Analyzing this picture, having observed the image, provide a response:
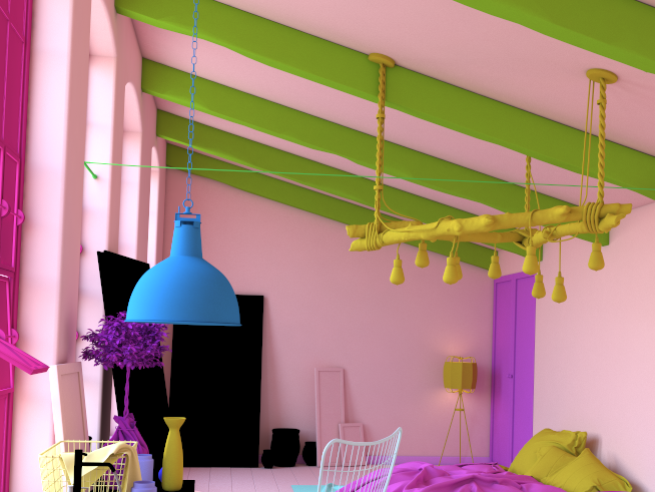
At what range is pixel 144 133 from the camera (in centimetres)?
867

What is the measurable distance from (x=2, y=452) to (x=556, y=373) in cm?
680

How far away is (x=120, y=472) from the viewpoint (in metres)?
4.27

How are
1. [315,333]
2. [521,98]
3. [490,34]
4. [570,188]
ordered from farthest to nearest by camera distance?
[315,333] > [570,188] > [521,98] > [490,34]

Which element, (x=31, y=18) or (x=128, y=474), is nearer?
(x=128, y=474)

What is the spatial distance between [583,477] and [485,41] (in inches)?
165

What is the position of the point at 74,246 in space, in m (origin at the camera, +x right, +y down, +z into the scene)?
(-1.36, 0.00, 4.87)

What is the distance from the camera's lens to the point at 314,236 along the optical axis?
1196 centimetres

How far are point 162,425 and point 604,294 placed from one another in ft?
14.6

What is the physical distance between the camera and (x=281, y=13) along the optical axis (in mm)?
6129

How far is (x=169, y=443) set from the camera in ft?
15.4

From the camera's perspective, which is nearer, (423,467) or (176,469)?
(176,469)

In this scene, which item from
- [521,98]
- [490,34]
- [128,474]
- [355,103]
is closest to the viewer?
[128,474]

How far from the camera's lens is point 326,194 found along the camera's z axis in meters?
11.9

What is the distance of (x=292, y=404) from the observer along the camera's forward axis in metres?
11.7

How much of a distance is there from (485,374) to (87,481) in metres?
8.90

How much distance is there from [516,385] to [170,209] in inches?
197

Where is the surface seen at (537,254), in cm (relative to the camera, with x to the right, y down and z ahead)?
(247, 9, 1035)

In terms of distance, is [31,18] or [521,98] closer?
[31,18]

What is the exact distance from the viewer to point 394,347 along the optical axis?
11935mm

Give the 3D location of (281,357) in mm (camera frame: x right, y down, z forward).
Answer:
(-603, 1475, 11744)

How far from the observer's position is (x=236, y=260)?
1181cm

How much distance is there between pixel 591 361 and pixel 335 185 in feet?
11.3
